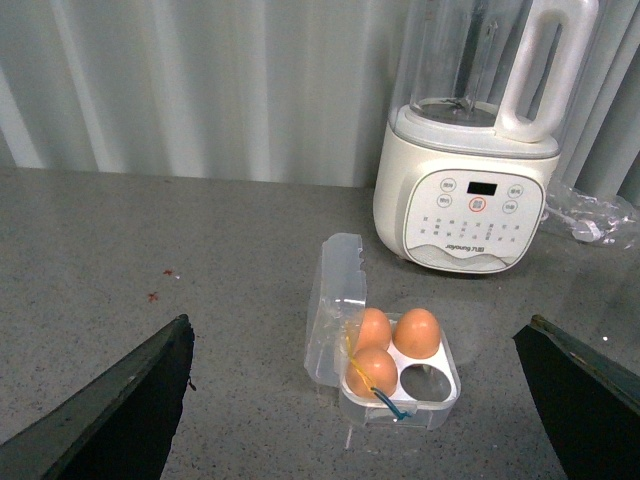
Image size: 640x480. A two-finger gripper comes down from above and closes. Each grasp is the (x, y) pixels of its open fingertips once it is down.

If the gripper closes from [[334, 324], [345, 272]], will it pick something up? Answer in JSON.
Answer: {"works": false, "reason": "finger_hits_object"}

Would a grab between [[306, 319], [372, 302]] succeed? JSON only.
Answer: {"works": true}

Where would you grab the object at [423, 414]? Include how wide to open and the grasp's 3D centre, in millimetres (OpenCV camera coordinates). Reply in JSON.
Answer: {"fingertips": [[297, 290], [383, 301]], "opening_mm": 67, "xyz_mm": [16, 39, 311]}

